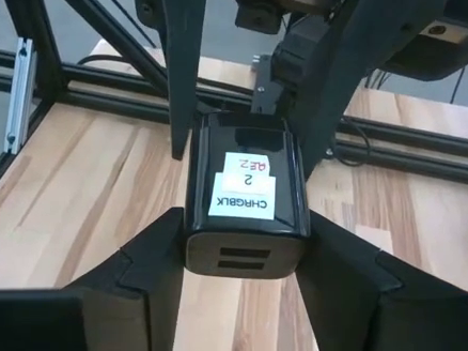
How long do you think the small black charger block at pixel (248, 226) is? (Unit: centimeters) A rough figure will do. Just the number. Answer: 5
